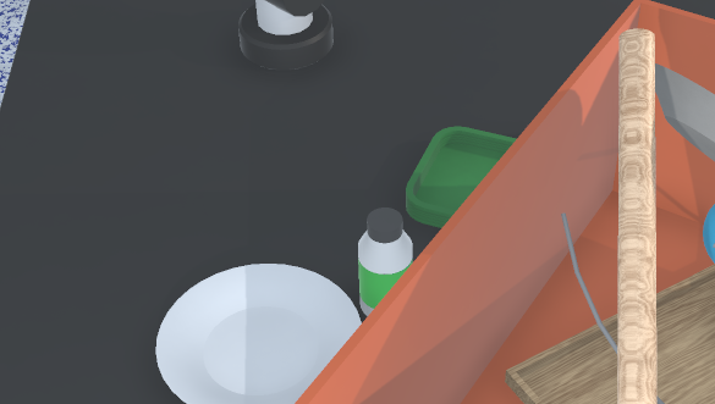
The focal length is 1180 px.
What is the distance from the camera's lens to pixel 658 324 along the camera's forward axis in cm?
101.9

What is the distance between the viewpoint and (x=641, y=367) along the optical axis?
2.452ft

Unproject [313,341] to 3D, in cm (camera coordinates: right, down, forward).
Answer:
(-3.8, 12.0, 101.9)

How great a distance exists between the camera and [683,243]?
3.589 feet

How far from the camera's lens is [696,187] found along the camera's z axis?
109.0cm

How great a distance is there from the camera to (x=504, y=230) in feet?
2.96

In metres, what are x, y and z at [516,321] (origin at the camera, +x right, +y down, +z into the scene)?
(0.138, 0.104, 1.023)

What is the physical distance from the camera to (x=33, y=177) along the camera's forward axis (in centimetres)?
119.5

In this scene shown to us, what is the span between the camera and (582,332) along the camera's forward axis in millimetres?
998

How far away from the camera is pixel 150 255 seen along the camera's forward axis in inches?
43.60

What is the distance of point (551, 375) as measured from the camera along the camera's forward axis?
3.219ft

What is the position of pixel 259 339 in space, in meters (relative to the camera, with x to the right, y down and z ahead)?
(-0.085, 0.120, 1.022)
